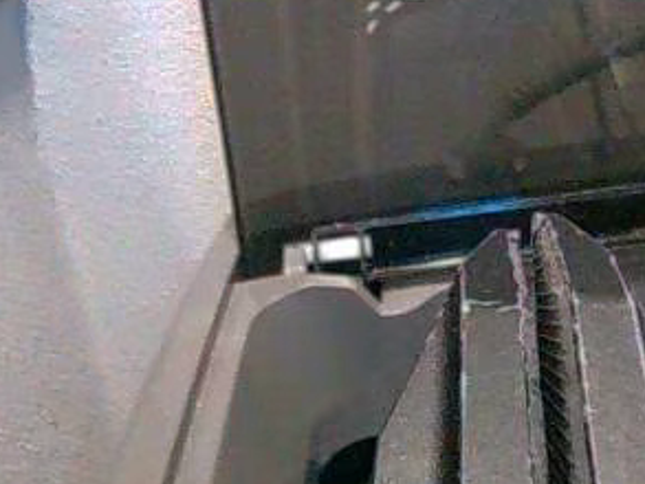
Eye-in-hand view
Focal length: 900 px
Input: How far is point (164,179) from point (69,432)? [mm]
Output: It comes to 188mm.
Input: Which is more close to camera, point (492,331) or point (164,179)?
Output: Point (492,331) is nearer the lens.
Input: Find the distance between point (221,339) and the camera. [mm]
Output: It's roughly 402mm from the lens.
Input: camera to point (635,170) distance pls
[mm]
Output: Estimated at 469mm.
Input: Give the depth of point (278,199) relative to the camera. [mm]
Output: 473mm.
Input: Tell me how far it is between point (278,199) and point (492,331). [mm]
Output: 392mm
